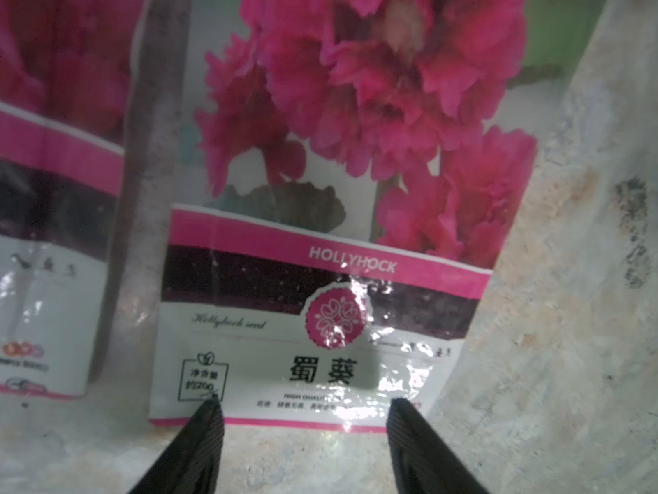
Please report the distance between the lens and point (471,368). A rough figure will do. Tell me briefly.
=> 13 centimetres from the camera.
Which one is deeper in the image, point (213,326) or point (27,150)? Answer in a sentence.
=> Point (213,326) lies farther out.
Next, the distance between point (471,368) and point (412,426). A rough figure will do. Tell me briefly.
=> About 6 centimetres, straight-line.
closer one? point (412,426) / point (619,259)
Answer in a sentence.
=> It's point (412,426).
I'm wondering how far point (490,57) is from point (213,326). A rough figure will do. Answer in a sentence.
=> They're about 11 centimetres apart.
Where along the depth axis is point (347,49), counting from the camera? A rough figure will do. Tell me briefly.
=> Roughly 7 centimetres.
